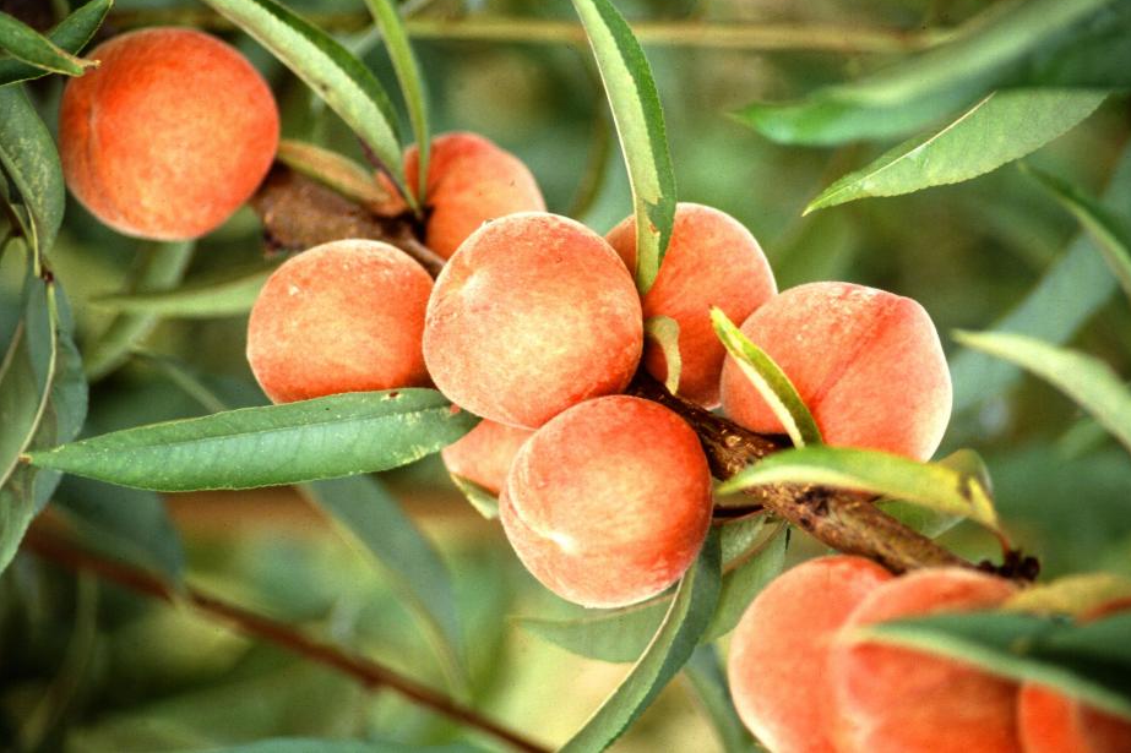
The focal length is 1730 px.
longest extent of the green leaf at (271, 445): 12 centimetres
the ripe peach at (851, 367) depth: 47 centimetres
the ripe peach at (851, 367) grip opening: 6 centimetres
